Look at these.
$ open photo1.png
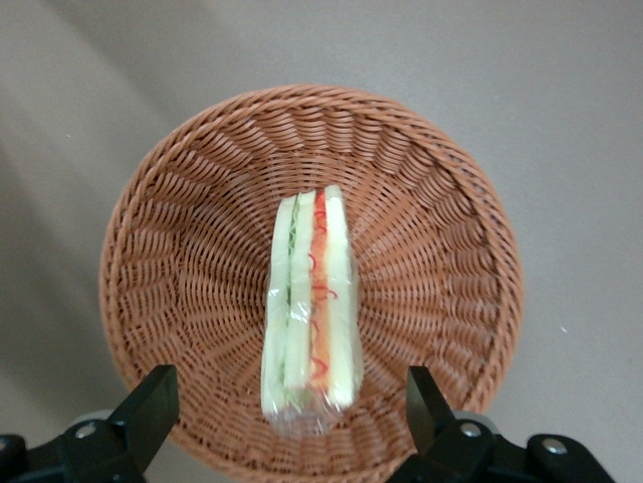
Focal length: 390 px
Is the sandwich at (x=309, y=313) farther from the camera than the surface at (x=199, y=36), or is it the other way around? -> The surface at (x=199, y=36)
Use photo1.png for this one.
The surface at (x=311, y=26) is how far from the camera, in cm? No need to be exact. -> 29 centimeters
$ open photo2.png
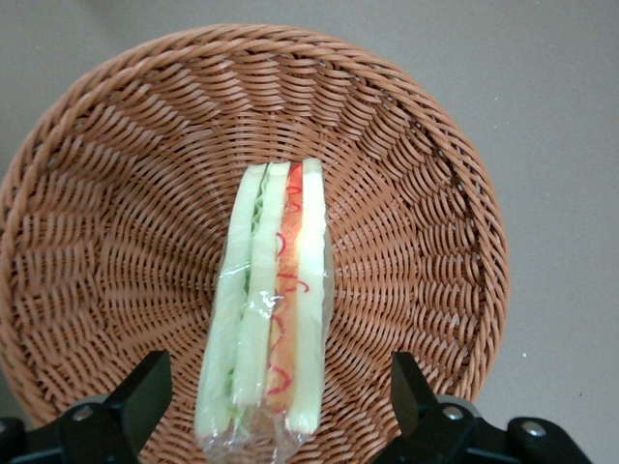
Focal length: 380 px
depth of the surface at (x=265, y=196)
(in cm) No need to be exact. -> 21 centimeters
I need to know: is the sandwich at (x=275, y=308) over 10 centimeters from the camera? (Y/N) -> Y
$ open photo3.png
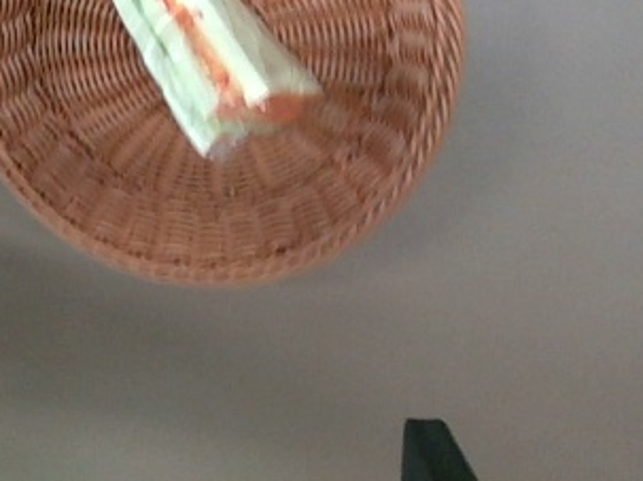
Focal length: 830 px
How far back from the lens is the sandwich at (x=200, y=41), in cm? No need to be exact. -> 41 centimeters
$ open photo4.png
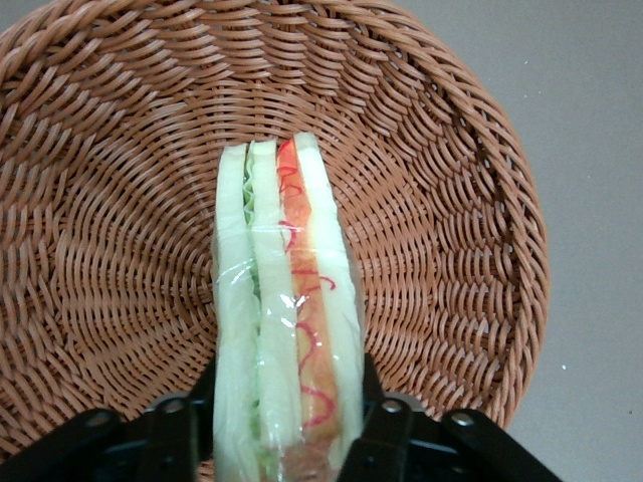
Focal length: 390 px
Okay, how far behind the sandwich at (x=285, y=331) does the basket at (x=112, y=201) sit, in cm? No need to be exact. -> 8 centimeters
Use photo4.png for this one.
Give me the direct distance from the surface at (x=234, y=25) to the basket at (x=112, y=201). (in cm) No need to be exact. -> 11 centimeters
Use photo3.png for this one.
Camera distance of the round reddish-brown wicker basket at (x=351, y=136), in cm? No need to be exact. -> 52 centimeters
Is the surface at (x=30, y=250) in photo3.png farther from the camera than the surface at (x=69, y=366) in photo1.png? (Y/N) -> Y
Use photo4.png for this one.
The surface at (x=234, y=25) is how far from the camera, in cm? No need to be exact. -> 18 centimeters
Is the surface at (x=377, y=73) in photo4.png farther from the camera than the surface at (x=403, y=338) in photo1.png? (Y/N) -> N
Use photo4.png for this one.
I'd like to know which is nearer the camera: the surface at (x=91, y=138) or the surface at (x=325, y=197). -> The surface at (x=325, y=197)
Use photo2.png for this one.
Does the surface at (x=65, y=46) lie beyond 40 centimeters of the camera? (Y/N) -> N
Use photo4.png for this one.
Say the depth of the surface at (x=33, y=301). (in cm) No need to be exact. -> 21 centimeters
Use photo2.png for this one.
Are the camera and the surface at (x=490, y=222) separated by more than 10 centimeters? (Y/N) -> Y
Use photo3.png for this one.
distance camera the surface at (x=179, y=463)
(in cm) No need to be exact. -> 65 centimeters
